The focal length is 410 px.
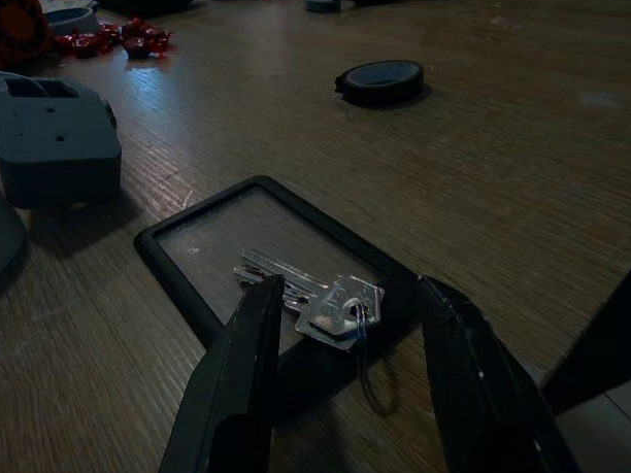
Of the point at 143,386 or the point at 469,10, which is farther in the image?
the point at 469,10

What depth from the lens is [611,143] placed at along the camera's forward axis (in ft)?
0.650

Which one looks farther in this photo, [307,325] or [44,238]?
[44,238]

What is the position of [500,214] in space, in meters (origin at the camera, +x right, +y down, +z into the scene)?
(0.076, -0.009, 0.167)

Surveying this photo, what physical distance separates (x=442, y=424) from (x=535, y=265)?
8.1cm

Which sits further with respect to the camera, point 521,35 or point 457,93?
point 521,35

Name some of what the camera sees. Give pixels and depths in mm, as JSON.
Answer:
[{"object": "black-framed tray", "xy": [186, 246], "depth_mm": 168}]

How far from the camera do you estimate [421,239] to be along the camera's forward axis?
16.1 cm

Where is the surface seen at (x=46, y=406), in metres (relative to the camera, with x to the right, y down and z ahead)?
(-0.080, 0.051, 0.121)

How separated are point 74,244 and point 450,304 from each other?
0.162 meters

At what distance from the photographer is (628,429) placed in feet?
2.602

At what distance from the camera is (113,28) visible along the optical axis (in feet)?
1.460

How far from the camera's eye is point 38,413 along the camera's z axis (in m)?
0.120

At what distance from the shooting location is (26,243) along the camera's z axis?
18.3 cm

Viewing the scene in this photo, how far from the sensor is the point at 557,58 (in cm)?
28.7

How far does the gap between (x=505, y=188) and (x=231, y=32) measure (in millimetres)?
351

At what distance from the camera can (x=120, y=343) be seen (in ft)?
0.447

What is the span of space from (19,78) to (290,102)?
15.3cm
